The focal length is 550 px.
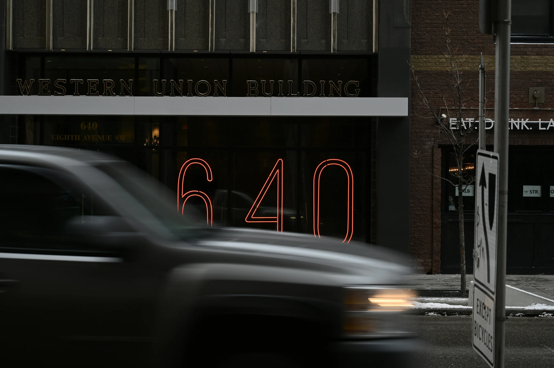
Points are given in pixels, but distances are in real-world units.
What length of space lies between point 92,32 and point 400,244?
29.5 feet

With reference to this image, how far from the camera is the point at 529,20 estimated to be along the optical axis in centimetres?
1395

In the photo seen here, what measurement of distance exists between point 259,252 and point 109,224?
3.01 feet

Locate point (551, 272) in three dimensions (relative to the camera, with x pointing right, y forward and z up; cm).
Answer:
(679, 1366, -219)

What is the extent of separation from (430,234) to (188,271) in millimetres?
11381

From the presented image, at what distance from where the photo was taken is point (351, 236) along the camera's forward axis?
542 inches

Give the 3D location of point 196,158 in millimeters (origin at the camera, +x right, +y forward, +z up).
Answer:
(-2016, 13719, 636)

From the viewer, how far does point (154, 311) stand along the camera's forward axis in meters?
3.20

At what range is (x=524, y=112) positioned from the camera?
44.7 ft

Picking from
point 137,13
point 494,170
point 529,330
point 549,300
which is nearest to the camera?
point 494,170

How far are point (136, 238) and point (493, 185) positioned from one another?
2411mm

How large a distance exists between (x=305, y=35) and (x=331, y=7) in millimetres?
898

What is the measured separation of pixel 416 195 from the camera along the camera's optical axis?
1374cm

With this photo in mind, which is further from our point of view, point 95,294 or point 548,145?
point 548,145

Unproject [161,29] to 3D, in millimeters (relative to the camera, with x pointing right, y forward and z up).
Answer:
(-2788, 13344, 3760)

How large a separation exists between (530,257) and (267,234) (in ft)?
37.5

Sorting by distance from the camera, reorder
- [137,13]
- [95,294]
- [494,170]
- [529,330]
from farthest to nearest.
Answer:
1. [137,13]
2. [529,330]
3. [494,170]
4. [95,294]

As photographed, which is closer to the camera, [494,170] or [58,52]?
[494,170]

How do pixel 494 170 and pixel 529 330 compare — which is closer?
pixel 494 170

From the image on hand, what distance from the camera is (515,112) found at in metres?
13.6

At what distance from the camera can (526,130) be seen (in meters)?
13.5

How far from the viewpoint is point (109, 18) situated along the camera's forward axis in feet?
43.7

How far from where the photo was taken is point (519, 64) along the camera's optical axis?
1375 cm
